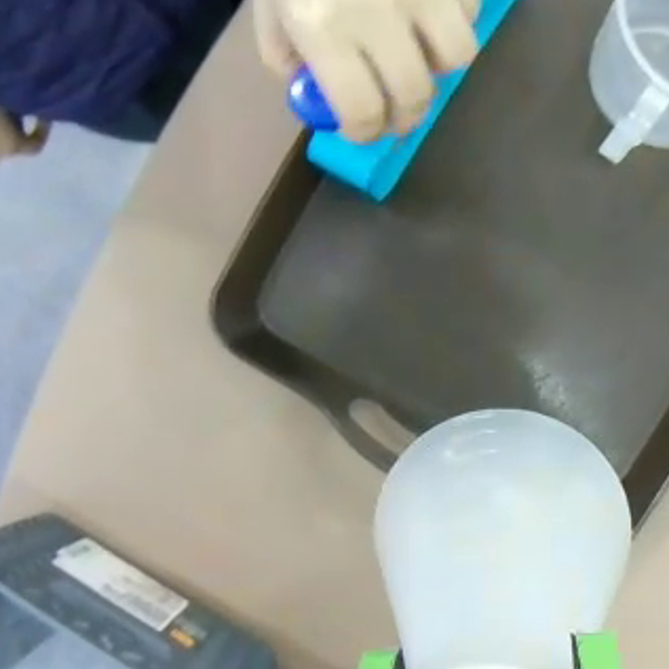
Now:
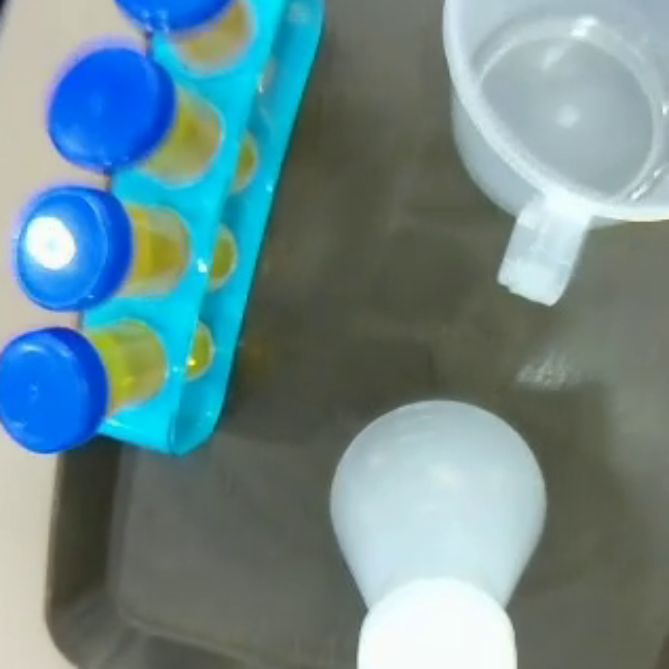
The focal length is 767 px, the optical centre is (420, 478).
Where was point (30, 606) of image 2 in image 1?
[185, 301]
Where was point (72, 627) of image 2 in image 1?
[226, 311]
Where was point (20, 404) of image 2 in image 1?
hidden
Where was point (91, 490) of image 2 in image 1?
[281, 217]
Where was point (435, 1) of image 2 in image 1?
out of view
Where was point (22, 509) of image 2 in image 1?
[211, 226]
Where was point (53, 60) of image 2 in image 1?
out of view
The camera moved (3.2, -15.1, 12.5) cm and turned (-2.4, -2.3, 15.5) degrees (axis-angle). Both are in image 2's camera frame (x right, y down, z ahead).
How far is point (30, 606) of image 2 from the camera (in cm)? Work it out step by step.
Same point in image 1: (185, 301)
Lens distortion: too large to triangulate
Depth by eye: about 33.6 cm
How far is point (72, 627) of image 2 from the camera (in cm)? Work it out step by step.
Same point in image 1: (226, 311)
Lens distortion: too large to triangulate
Depth by eye: about 31.3 cm
